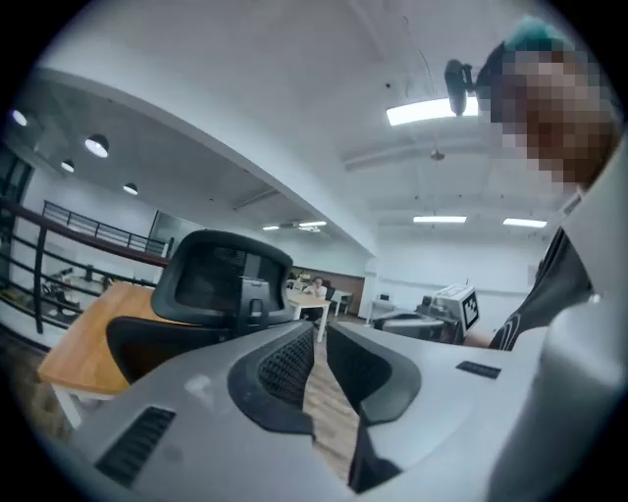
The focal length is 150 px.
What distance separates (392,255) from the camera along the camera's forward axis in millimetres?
4782

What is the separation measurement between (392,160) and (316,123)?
157.3 cm

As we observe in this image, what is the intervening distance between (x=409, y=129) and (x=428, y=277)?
4.11 meters

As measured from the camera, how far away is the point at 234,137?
1.27 meters

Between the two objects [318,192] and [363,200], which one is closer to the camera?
[318,192]

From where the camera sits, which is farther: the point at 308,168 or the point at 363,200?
the point at 363,200

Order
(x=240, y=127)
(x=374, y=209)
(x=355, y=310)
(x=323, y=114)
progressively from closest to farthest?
(x=240, y=127) < (x=323, y=114) < (x=374, y=209) < (x=355, y=310)

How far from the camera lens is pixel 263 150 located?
5.200 ft

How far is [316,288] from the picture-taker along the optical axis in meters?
3.37

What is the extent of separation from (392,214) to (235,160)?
4.41 m

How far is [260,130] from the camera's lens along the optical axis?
1528mm

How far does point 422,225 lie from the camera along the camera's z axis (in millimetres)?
4240

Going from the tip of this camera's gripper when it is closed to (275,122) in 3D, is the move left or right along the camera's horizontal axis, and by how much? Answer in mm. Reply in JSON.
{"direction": "left", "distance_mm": 586}

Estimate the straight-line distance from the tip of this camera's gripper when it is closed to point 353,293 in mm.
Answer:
5699

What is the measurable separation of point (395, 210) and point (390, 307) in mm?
2948

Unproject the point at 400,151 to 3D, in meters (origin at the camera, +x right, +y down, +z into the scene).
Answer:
(1.579, -1.833, 2.228)

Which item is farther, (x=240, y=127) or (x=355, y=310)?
(x=355, y=310)

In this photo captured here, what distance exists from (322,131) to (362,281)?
4.81 metres

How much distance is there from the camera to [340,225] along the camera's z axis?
300.1 cm

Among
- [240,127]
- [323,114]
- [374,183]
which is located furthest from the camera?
[374,183]

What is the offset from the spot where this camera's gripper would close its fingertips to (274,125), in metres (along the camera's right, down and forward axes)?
(-0.591, -1.802, 1.574)

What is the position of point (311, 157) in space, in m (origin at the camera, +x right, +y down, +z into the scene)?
(-0.072, -1.617, 2.333)

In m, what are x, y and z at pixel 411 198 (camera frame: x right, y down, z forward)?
(2.610, -1.403, 3.504)

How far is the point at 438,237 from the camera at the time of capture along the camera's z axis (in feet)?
13.16

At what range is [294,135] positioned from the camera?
200.0 centimetres

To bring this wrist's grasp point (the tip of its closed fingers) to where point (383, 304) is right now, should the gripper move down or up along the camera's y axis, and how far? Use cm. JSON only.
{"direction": "down", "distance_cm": 167.4}

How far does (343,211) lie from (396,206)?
192.1 cm
